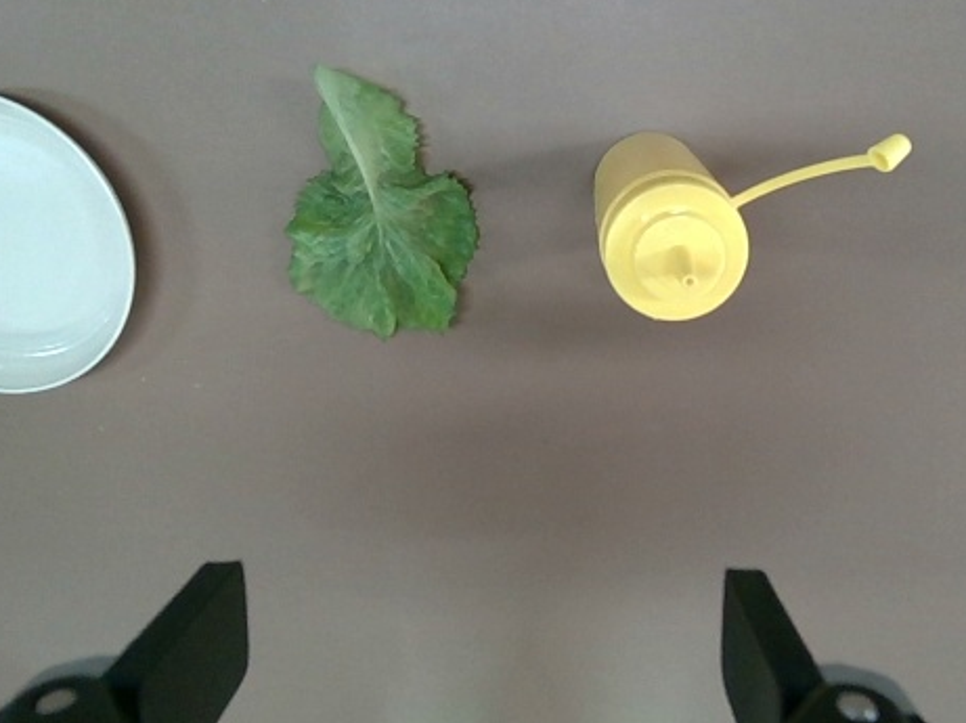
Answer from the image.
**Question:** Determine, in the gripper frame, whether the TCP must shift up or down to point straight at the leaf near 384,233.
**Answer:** It's up.

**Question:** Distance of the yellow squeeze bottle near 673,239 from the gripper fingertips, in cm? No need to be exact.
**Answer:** It measures 20 centimetres.

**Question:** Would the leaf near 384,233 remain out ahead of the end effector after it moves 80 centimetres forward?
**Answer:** No

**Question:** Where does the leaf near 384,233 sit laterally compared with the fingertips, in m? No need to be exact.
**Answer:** Best guess: 0.08 metres to the left.

